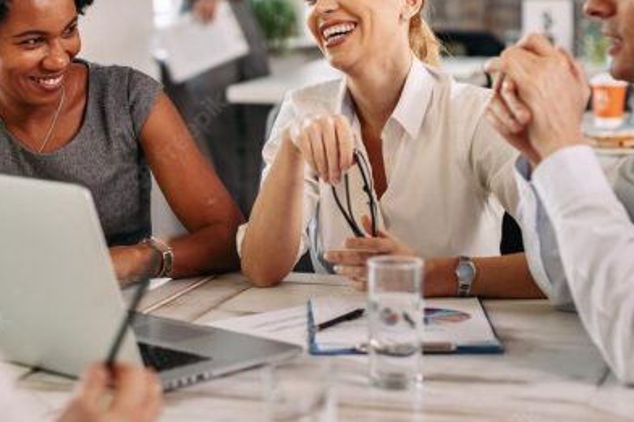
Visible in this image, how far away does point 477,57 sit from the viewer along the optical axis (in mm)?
5613

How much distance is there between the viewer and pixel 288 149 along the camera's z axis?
2.11 m

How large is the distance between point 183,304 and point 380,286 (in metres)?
0.45

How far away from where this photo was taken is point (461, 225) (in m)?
2.32

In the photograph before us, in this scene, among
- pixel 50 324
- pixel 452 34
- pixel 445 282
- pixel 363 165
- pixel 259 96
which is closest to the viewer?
pixel 50 324

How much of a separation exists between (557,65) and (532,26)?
3213 millimetres

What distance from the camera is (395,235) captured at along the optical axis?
2.32 meters

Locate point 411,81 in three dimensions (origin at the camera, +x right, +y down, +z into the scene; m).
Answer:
(0.15, -0.21, 2.33)

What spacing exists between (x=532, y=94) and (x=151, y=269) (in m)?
0.66

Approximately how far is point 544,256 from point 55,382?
66 centimetres

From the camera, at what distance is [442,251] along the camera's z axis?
90.6 inches

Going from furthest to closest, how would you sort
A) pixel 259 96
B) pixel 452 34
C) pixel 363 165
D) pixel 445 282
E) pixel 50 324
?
pixel 452 34 > pixel 259 96 > pixel 363 165 > pixel 445 282 > pixel 50 324

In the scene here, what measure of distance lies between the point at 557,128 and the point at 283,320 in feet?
1.37

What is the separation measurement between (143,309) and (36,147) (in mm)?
522

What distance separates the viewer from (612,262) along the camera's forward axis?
155 centimetres

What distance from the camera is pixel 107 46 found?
514 cm

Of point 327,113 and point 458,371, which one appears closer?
point 458,371

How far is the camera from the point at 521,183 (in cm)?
187

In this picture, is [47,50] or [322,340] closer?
[322,340]

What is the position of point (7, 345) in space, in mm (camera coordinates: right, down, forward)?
(-351, 152, 1616)

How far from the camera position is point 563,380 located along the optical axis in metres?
1.56

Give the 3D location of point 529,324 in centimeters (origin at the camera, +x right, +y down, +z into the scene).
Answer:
(26, 14, 180)
